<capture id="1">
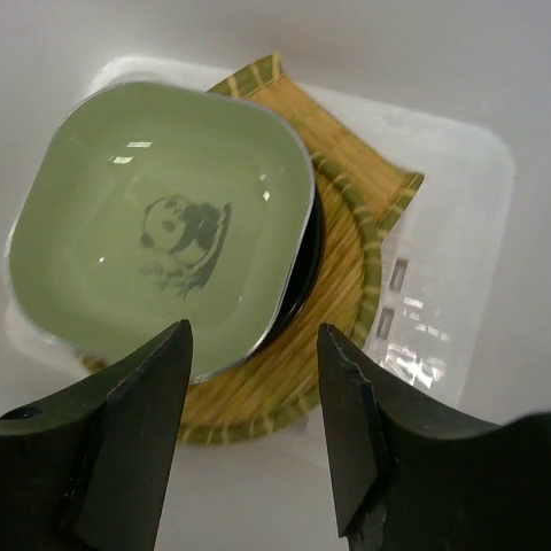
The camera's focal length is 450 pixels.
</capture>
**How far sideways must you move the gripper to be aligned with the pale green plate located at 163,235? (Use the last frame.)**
left 2.2in

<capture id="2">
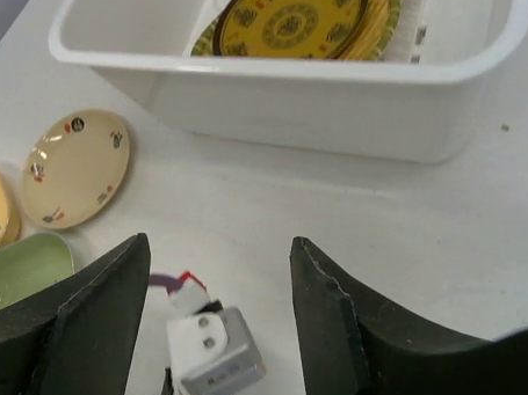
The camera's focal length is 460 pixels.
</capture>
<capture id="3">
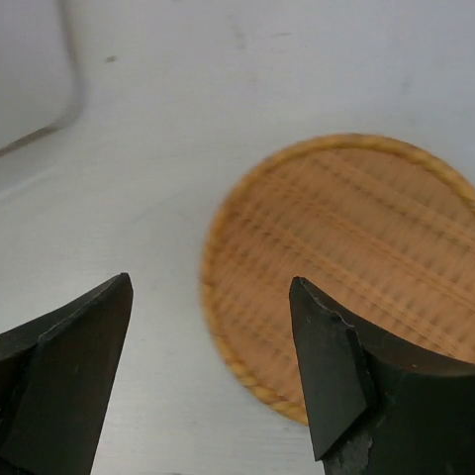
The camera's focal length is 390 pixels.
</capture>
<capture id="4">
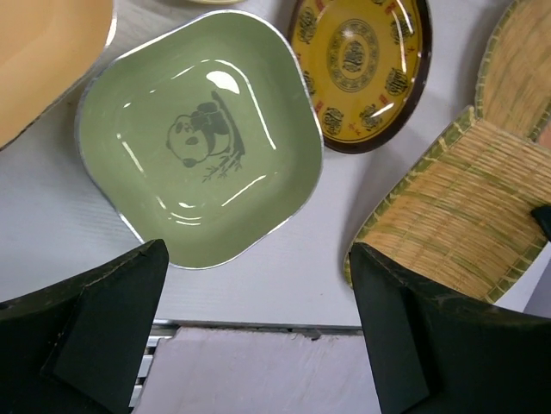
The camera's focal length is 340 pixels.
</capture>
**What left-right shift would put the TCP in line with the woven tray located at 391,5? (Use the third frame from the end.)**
right 5.1in

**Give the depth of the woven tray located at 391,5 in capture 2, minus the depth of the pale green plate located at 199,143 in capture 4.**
5.1in

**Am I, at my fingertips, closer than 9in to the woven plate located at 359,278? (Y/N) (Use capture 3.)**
Y

